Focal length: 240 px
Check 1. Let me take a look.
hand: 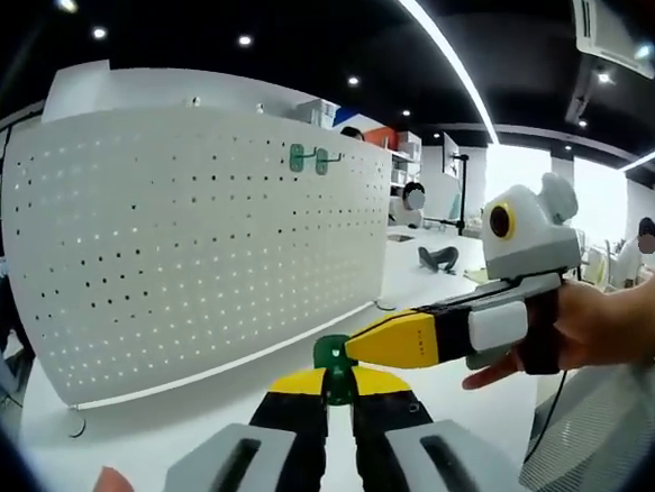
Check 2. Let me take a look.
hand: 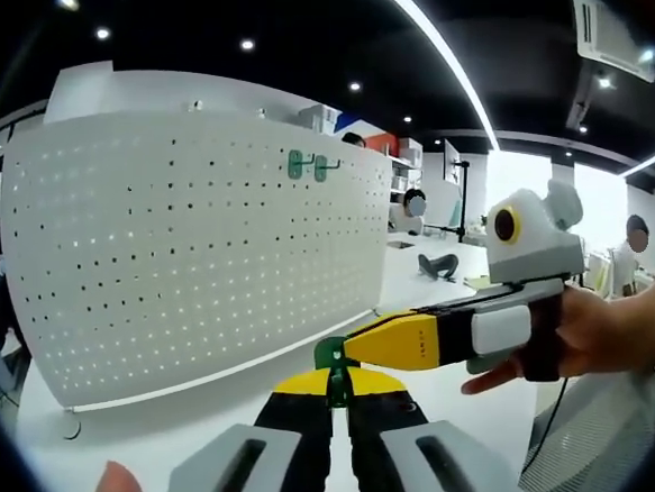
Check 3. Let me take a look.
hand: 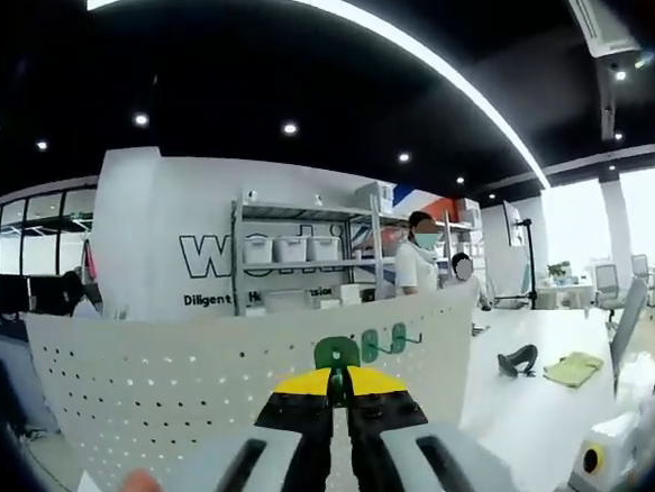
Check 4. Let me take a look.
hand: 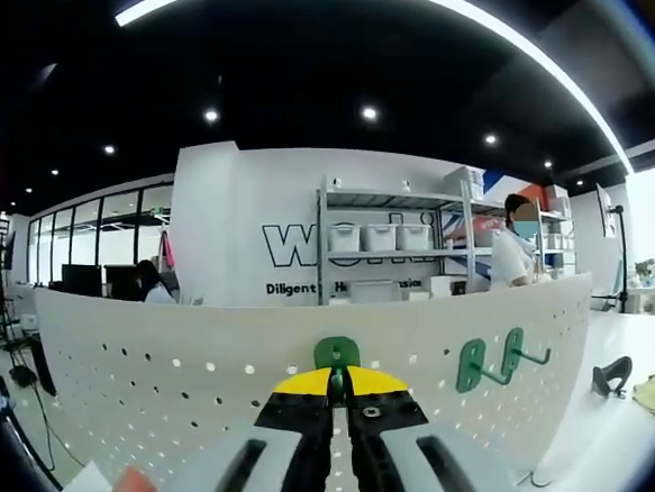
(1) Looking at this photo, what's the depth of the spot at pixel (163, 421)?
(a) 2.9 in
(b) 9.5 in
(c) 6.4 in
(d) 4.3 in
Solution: d
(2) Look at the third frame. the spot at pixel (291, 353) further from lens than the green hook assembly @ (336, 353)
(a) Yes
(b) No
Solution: a
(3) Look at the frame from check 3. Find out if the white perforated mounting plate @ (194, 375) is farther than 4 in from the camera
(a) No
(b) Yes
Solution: b
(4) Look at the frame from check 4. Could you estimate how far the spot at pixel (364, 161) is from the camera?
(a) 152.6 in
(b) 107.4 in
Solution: b
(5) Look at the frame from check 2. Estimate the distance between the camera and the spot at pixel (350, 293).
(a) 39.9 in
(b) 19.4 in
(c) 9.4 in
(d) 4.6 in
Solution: b
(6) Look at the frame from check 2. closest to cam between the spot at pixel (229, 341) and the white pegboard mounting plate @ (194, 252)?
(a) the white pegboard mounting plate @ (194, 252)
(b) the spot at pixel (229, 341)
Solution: a
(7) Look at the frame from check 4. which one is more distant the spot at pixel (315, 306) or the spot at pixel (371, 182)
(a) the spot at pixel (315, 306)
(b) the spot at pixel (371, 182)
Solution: b
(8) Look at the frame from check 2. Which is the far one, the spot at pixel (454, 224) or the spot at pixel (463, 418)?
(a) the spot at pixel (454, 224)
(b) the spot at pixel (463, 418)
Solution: a
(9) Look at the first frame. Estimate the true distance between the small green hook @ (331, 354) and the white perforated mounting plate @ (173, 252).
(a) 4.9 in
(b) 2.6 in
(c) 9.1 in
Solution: c
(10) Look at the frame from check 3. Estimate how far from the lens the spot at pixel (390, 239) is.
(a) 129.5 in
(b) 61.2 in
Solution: a
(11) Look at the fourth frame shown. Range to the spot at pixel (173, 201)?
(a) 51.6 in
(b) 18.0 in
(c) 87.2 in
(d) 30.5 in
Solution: c
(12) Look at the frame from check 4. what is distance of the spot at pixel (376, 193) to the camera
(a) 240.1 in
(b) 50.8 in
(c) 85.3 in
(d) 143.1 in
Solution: c
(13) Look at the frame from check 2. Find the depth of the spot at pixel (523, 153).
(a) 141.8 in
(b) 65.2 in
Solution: a
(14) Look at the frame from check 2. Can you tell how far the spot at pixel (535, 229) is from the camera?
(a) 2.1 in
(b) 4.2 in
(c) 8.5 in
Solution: b
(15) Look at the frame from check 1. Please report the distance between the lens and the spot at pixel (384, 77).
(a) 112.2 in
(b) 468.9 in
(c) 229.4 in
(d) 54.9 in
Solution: a
